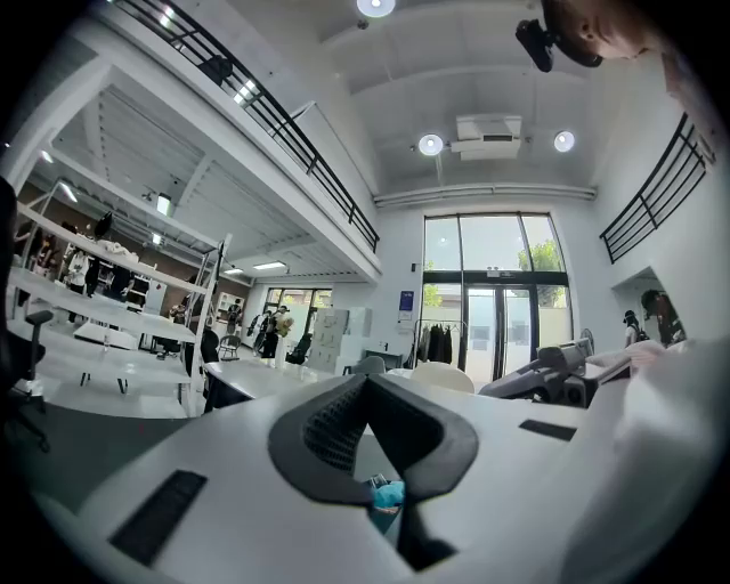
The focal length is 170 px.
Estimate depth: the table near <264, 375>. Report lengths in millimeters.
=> 825 mm
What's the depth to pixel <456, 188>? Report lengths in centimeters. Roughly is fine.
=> 368 cm
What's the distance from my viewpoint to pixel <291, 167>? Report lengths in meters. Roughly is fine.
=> 1.66 m
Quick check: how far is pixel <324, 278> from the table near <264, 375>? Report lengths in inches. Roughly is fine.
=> 169 in
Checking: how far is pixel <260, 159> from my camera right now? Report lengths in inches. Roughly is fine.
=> 55 in
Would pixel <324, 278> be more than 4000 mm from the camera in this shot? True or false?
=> true
